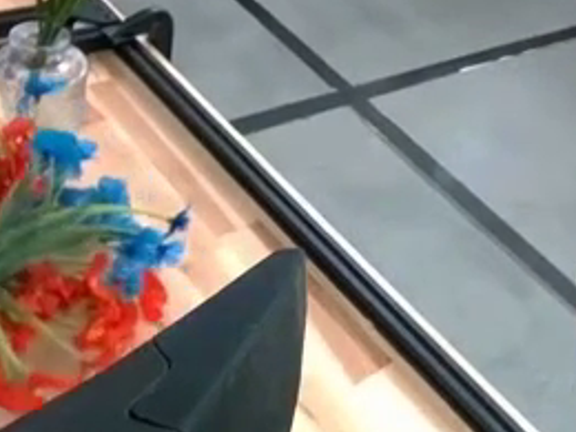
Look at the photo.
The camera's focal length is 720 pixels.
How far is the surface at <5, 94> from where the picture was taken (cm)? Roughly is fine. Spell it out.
Sixty-two centimetres.

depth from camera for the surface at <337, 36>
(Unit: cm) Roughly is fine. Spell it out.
Two hundred forty-nine centimetres.

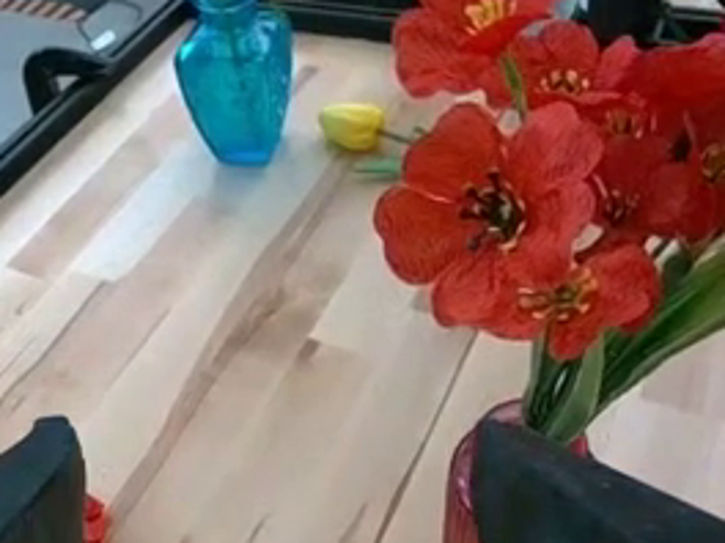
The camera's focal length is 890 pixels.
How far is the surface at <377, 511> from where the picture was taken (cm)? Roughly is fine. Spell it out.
Forty-three centimetres.

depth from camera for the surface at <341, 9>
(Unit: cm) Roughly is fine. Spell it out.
Seventy-seven centimetres.

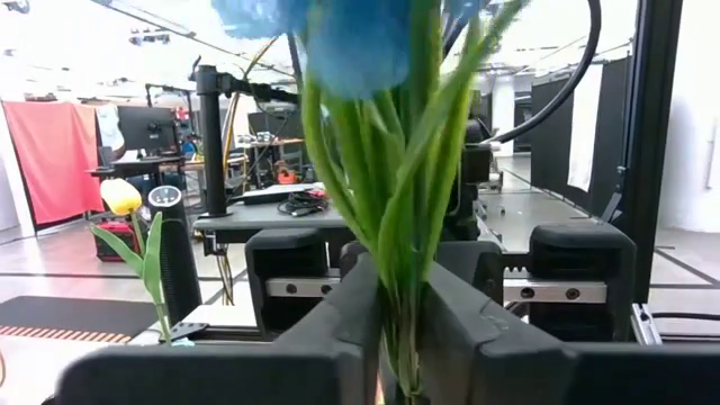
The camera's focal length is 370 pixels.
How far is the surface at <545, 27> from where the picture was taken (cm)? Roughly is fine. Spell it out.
Three hundred ninety centimetres.

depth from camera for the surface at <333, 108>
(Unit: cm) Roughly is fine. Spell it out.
Seven centimetres.

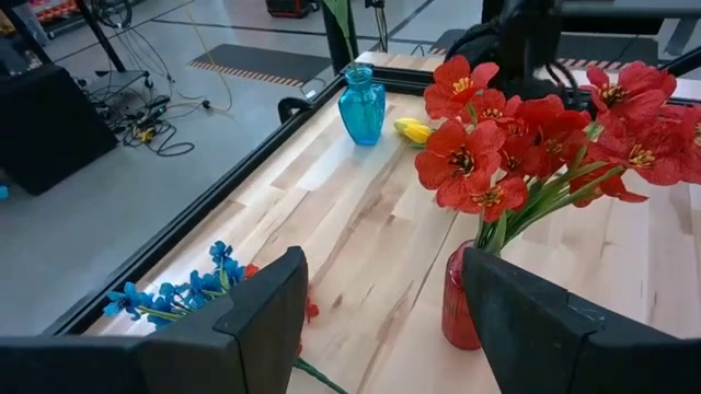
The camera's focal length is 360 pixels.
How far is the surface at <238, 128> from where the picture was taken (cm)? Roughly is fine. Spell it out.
Two hundred thirty-nine centimetres.

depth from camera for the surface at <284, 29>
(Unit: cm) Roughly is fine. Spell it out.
Three hundred sixty centimetres.

